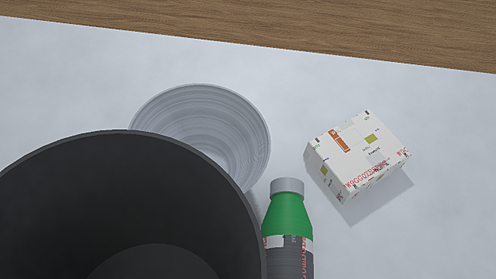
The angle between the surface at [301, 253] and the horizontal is 25 deg.
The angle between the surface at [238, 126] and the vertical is 31 deg.
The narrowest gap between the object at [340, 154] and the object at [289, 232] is 29mm.
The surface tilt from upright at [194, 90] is 18 deg.
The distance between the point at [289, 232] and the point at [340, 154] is 98mm.
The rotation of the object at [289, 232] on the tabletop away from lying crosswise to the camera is 87 deg.
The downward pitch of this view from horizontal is 58 deg.
